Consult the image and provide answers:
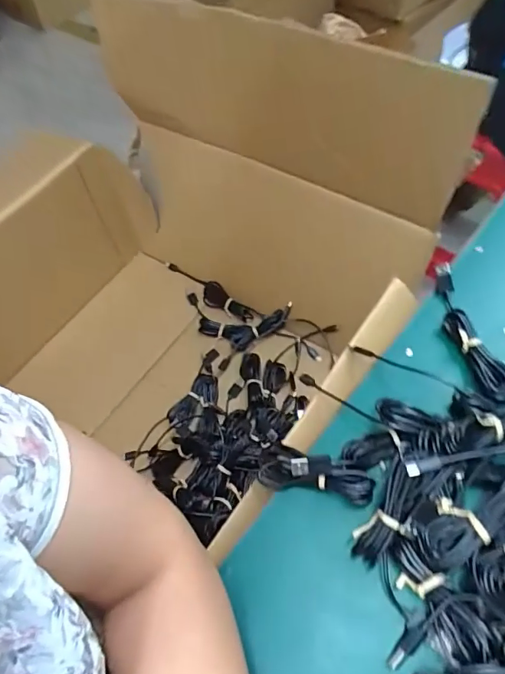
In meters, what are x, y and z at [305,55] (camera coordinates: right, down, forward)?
(0.054, -0.290, 0.490)

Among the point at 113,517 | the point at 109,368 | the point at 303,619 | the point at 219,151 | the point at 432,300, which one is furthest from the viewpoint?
the point at 109,368

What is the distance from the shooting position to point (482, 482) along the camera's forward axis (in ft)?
1.21

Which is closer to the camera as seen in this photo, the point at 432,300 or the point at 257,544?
the point at 257,544

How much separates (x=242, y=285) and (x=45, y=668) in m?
0.62

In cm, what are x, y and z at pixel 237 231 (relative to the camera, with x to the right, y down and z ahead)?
(-2.4, -16.5, 73.8)

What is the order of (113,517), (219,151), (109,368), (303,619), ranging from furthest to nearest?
(109,368), (219,151), (303,619), (113,517)

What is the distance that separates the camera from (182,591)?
302 mm

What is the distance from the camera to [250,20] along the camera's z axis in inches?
19.15

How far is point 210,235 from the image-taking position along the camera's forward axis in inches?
30.15

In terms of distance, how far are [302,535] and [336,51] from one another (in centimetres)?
44.0

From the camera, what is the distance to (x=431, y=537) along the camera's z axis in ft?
1.08

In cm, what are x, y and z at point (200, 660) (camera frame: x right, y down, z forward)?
(-3.2, 19.7, 28.8)

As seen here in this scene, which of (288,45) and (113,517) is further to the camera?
(288,45)

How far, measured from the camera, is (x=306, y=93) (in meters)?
0.55

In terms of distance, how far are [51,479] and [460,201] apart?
1033 millimetres

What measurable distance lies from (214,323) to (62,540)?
0.49 metres

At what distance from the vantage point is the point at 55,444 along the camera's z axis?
0.25 m

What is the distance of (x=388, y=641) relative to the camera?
32.7cm

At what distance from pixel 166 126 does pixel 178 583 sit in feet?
2.01

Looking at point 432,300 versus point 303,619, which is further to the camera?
point 432,300

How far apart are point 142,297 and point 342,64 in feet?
1.71

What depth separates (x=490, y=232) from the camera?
50.7 cm
